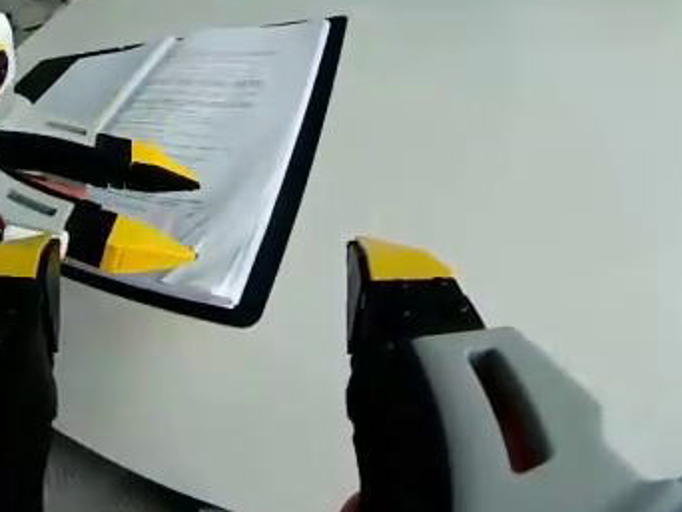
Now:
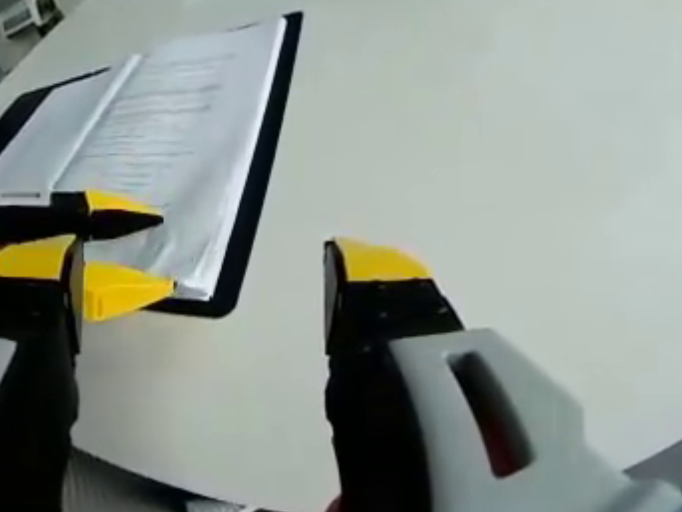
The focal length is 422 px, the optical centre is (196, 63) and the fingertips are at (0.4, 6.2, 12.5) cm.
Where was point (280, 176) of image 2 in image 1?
[316, 186]
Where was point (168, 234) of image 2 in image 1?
[198, 235]
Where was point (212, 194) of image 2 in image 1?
[246, 197]
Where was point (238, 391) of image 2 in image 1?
[259, 402]
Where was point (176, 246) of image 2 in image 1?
[204, 250]
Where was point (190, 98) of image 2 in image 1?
[227, 92]
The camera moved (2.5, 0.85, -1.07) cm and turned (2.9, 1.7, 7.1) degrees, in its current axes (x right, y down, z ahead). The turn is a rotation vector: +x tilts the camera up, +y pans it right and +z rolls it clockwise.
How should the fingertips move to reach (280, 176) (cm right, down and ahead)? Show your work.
Match in image 1: (316, 186)
Lens distortion: too large to triangulate
Depth ≈ 25.4 cm
Right of the camera ≈ 5.2 cm
Down from the camera ≈ 7.1 cm
From the fingertips = (right, down, depth) − fingertips = (5.2, 7.1, 25.4) − (0.4, 6.2, 12.5) = (4.8, 0.9, 12.9) cm
Between the fingers? no
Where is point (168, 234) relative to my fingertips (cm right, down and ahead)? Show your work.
Match in image 1: (198, 235)
Lens distortion: too large to triangulate
Depth ≈ 24.3 cm
Right of the camera ≈ -1.7 cm
Down from the camera ≈ 10.5 cm
From the fingertips = (right, down, depth) − fingertips = (-1.7, 10.5, 24.3) − (0.4, 6.2, 12.5) = (-2.1, 4.3, 11.8) cm
Between the fingers? no
